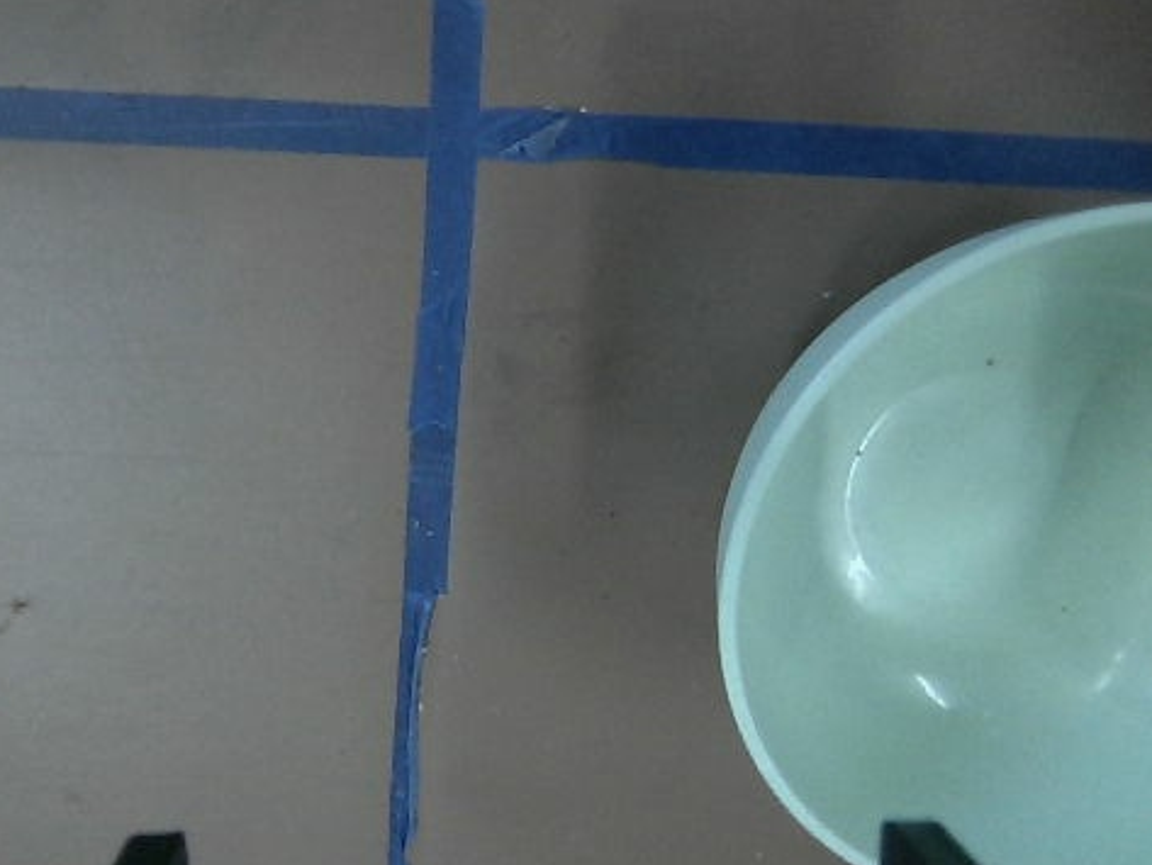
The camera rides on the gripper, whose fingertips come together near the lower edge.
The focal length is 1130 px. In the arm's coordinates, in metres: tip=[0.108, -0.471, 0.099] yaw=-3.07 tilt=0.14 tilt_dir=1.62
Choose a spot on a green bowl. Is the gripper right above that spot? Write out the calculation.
Green bowl: pixel (970, 527)
Spot straight below the gripper: (496, 583)
Gap right in the image ≈ 0.104 m
Gap up in the image ≈ 0.014 m
Image right, in the arm's axes = (cos(yaw), sin(yaw)) = (cos(-3.07), sin(-3.07)) = (-0.997, -0.072)
Image up, in the arm's axes = (-sin(yaw), cos(yaw)) = (0.072, -0.997)
Move = gap right × image right + gap up × image up = 0.104 × (-0.997, -0.072) + 0.014 × (0.072, -0.997) = (-0.103, -0.021) m
Target = tip + move = (0.108, -0.471) + (-0.103, -0.021) = (0.005, -0.492) m
Length of the move = √((-0.103)² + (-0.021)²) = 0.105 m
Lined up (within 0.02 m)? 0.105 ≥ 0.02, so no
